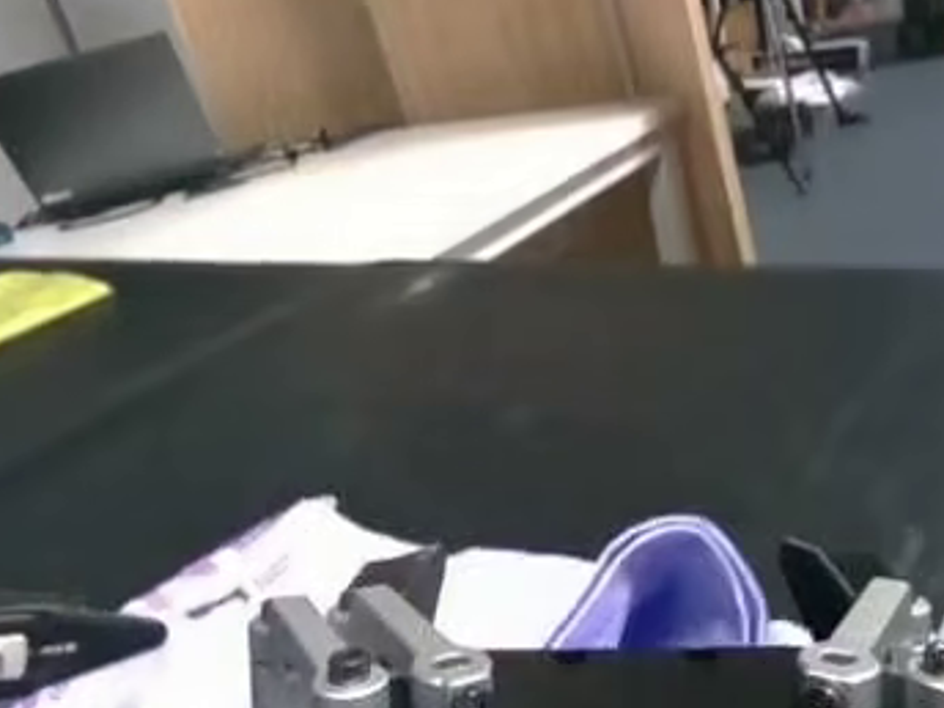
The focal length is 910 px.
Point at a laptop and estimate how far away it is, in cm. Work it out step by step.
Position in the image: (94, 119)
Endpoints: (6, 156), (199, 103)
Span in pixels = √((199 − 6)² + (156 − 103)²) = 200 px
Physical span ≈ 34.5 cm
Distance from the camera = focal length × physical span / span in pixels = 910 × 34.5 / 200 = 157.0 cm
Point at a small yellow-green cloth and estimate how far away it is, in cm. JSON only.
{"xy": [15, 300], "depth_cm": 105.9}
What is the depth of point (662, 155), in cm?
126.6
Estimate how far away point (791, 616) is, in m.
0.316
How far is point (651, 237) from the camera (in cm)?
133.7
